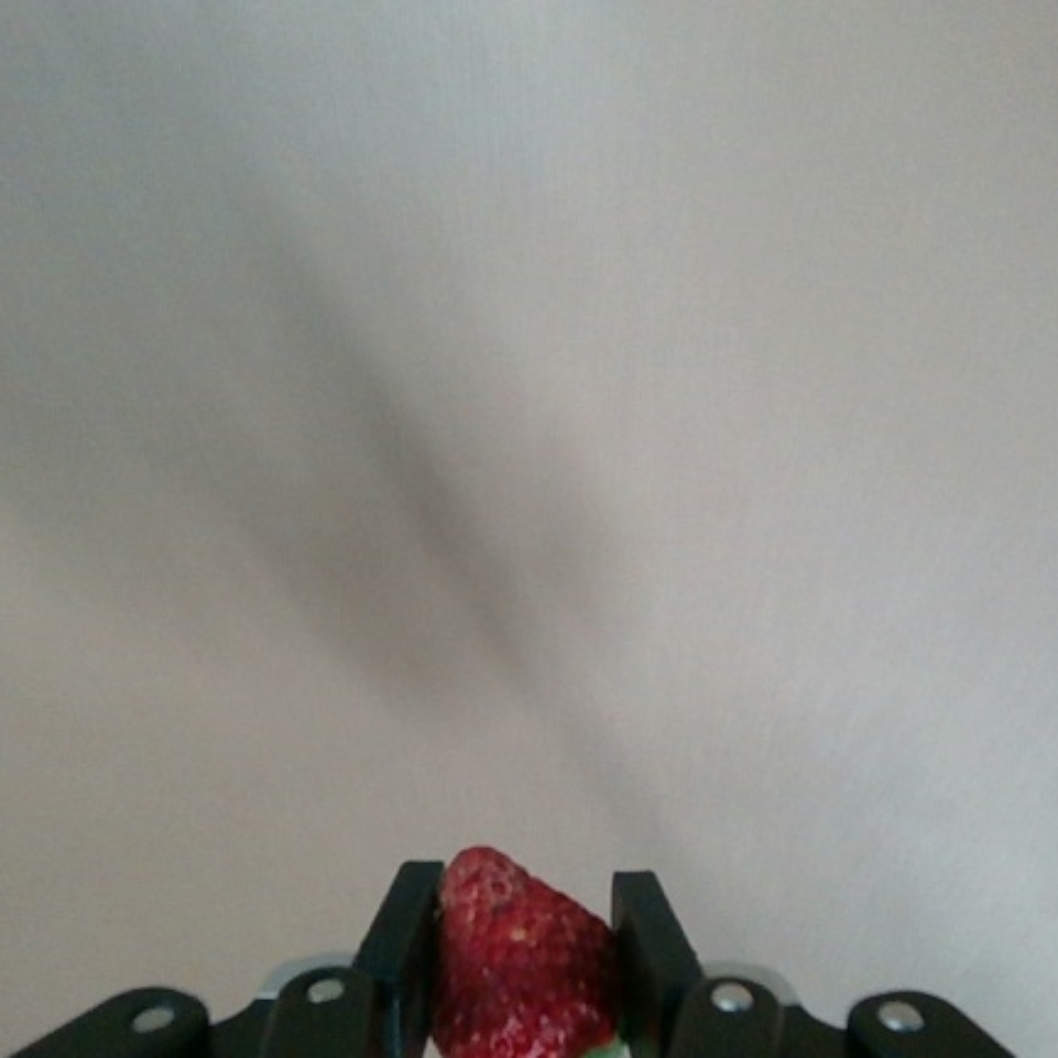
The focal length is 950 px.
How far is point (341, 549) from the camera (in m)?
0.232
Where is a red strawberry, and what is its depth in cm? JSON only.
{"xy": [527, 961], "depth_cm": 13.6}
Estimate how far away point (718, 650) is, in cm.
23.5
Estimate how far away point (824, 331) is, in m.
0.220
